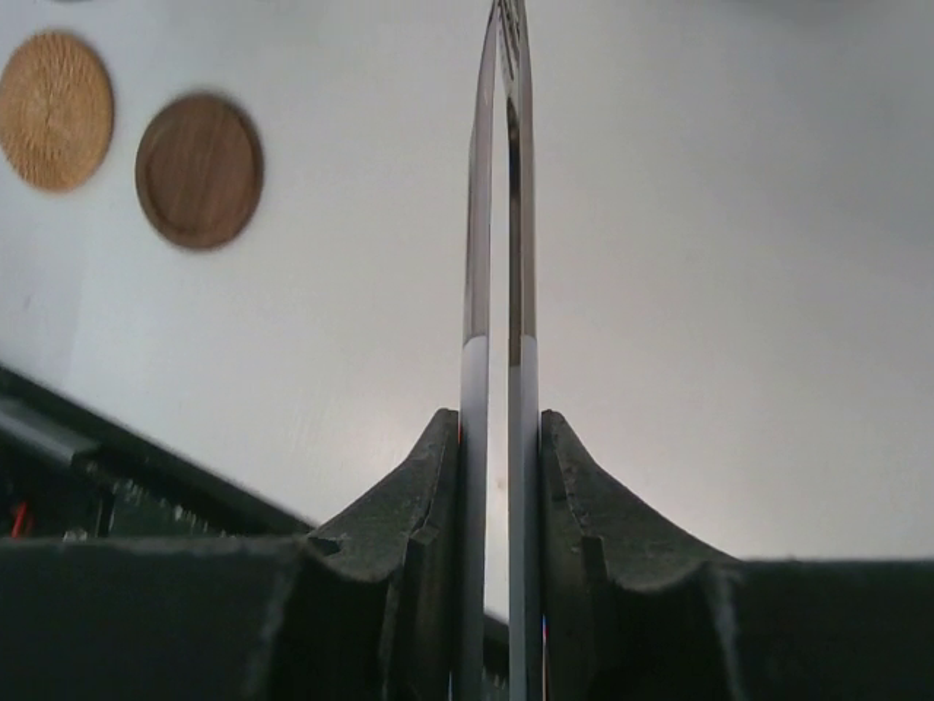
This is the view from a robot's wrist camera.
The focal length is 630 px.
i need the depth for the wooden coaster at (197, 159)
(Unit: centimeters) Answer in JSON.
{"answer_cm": 36.4}
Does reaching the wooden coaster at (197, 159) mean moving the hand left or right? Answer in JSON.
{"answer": "left"}
